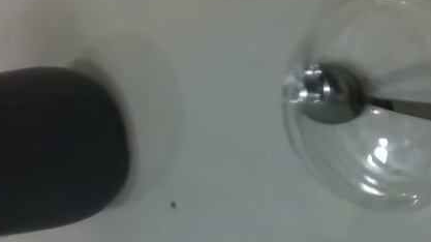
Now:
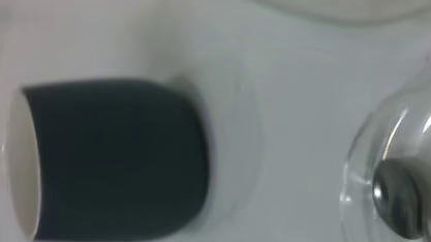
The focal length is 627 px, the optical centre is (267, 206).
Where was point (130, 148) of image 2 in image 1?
[56, 132]
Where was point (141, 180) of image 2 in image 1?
[72, 160]
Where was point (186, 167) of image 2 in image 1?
[108, 142]
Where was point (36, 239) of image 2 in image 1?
out of view
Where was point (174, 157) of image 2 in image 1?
[95, 135]
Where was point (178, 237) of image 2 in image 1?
[104, 215]
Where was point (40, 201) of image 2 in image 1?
out of view
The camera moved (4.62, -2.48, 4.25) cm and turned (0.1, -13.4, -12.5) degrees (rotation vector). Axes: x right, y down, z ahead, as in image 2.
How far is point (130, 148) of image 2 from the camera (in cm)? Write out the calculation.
Match in image 1: (56, 132)
Lens distortion: small
With the camera's turn undone = (56, 132) rotated by (-0.1, 13.4, 12.5) degrees = (228, 110)
Disparity in x = 228 - 130 = 98 px
Pixels from centre = 228 - 267 = -39 px
Depth = (focal length × move right - pixels from centre × move ahead) / disparity = (627 × 4.62 - (-39) × 4.25) / 98 = (2896.74 - (-165.75)) / 98 = 3062.49 / 98 = 31.2 cm
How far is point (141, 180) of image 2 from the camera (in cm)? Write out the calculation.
Match in image 1: (72, 160)
Lens distortion: small
With the camera's turn undone = (72, 160) rotated by (-0.1, 13.4, 12.5) degrees = (237, 139)
Disparity in x = 237 - 141 = 96 px
Pixels from centre = 237 - 267 = -30 px
Depth = (focal length × move right - pixels from centre × move ahead) / disparity = (627 × 4.62 - (-30) × 4.25) / 96 = (2896.74 - (-127.5)) / 96 = 3024.24 / 96 = 31.5 cm
